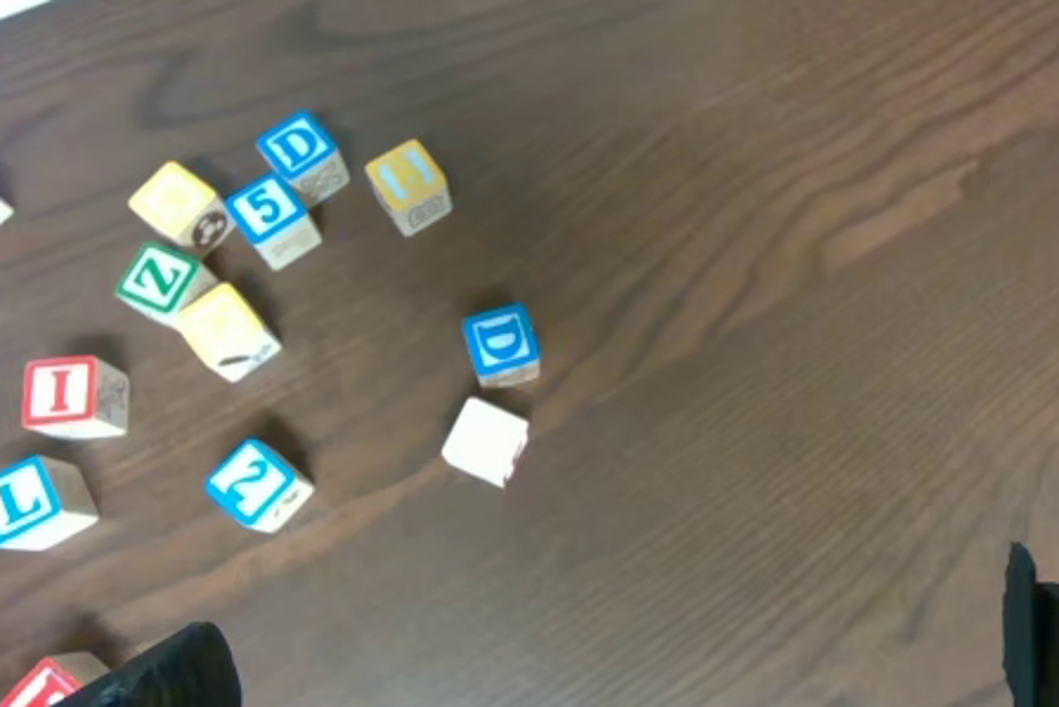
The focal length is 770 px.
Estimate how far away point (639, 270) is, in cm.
42.1
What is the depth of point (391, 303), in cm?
40.5
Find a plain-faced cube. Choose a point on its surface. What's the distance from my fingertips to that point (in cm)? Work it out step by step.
Where the fingertips would meet: at (603, 680), depth ≈ 9.5 cm
Plain-faced cube: at (483, 440), depth ≈ 35.6 cm
Forward = object depth − fingertip depth = 35.6 − 9.5 = 26.1 cm
Right of the fingertips ≈ -5.6 cm
Down from the fingertips ≈ -1.5 cm
Total distance = √(forward² + right² + down²) = √(26.1² + (-5.6)² + (-1.5)²) = 26.7 cm
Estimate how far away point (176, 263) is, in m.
0.37
